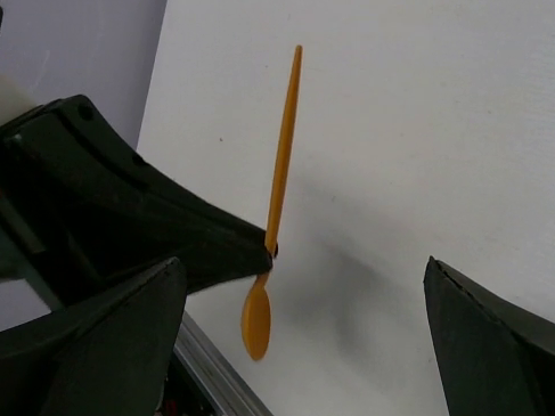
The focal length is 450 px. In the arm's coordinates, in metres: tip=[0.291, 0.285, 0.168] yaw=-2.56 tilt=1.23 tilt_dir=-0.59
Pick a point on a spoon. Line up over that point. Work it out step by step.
Spoon: pixel (256, 311)
Going straight down, the gripper lands at: (512, 282)
Error right in the image ≈ -0.090 m
Error up in the image ≈ -0.016 m
Image right, in the arm's axes = (cos(yaw), sin(yaw)) = (cos(-2.56), sin(-2.56)) = (-0.836, -0.549)
Image up, in the arm's axes = (-sin(yaw), cos(yaw)) = (0.549, -0.836)
Move = error right × image right + error up × image up = -0.090 × (-0.836, -0.549) + (-0.016) × (0.549, -0.836) = (0.066, 0.063) m
Goal = tip + move = (0.291, 0.285) + (0.066, 0.063) = (0.357, 0.348) m
Distance to move = √(0.066² + 0.063²) = 0.091 m
Already lined up (within 0.02 m)? 0.091 ≥ 0.02, so no
